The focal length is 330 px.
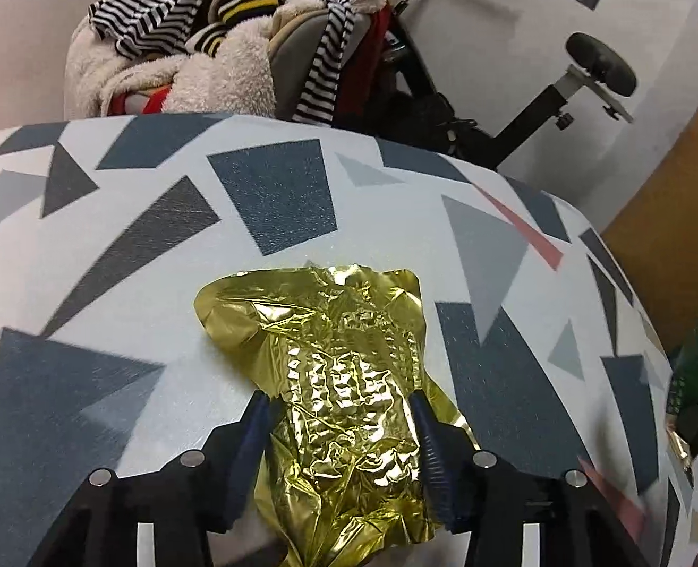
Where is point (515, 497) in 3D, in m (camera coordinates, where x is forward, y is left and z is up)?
(0.058, -0.040, -0.049)

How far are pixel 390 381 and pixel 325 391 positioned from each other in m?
0.026

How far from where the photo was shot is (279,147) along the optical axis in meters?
0.275

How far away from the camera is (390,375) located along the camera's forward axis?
0.128 metres

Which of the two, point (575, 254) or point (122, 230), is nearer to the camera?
point (122, 230)

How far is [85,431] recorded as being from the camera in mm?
101

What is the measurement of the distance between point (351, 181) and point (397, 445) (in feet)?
0.715

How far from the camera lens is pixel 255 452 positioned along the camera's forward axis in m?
0.091

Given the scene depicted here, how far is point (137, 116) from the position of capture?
26.4 centimetres

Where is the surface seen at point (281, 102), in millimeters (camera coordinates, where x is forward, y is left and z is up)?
(428, 97, 273)

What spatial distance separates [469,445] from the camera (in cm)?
8.5

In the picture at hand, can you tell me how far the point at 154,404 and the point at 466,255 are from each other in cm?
23.6

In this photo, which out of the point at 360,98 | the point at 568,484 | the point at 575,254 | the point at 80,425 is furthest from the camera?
the point at 360,98

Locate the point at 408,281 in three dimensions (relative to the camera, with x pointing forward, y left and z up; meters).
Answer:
(0.171, -0.031, 0.001)

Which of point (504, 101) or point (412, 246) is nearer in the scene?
point (412, 246)

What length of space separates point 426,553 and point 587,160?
1.146 metres

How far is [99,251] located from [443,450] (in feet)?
0.689

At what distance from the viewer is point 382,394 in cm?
12.1

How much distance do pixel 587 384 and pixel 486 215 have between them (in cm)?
18.6

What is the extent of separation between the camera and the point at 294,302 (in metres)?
0.143

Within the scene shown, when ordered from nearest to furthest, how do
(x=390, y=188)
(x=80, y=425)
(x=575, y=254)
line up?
(x=80, y=425) → (x=390, y=188) → (x=575, y=254)

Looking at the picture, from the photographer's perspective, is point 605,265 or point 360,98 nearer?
point 605,265

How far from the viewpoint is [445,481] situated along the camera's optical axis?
0.072 meters
